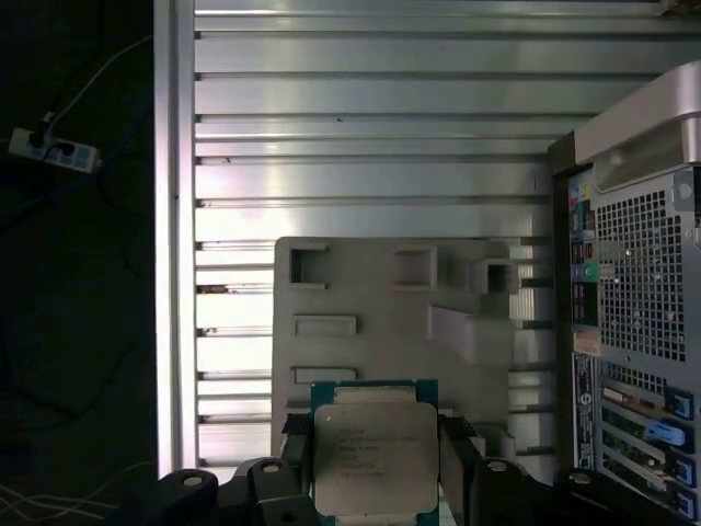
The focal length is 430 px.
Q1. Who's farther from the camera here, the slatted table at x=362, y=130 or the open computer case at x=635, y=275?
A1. slatted table

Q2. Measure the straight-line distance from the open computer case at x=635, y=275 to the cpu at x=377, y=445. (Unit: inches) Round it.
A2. 10

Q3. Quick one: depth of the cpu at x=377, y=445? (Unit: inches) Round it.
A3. 6

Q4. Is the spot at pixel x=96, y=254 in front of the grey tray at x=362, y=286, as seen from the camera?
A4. no

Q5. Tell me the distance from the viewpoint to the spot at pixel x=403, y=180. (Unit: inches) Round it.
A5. 16

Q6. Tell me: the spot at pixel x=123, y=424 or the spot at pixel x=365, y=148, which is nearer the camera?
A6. spot at pixel x=365, y=148

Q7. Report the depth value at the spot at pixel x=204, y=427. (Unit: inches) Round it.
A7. 16

